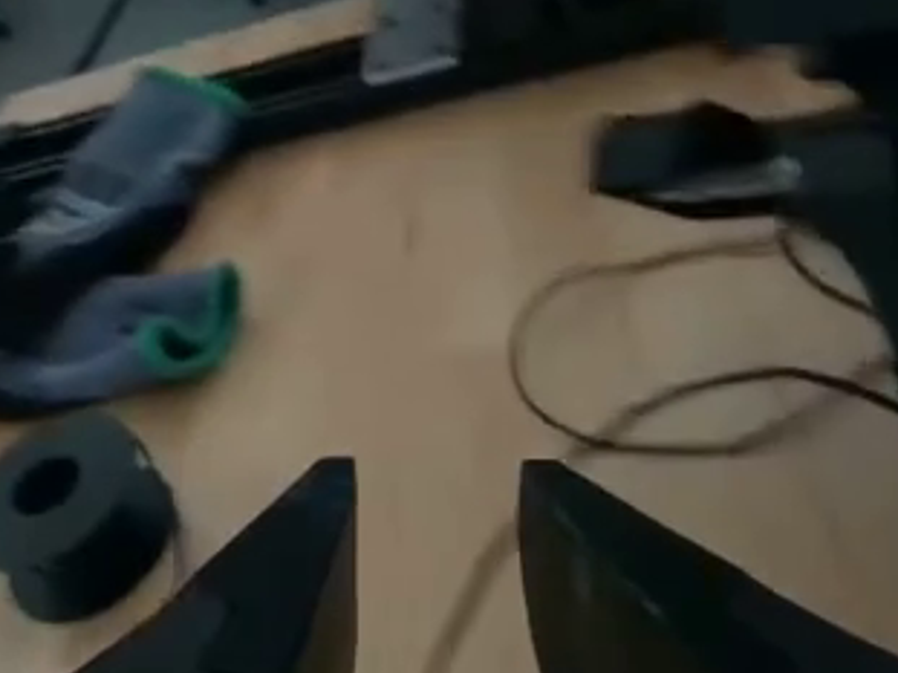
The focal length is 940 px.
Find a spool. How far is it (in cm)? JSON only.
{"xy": [73, 515], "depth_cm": 30.3}
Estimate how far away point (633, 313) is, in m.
0.35
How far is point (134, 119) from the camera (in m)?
0.51
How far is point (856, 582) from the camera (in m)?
0.25
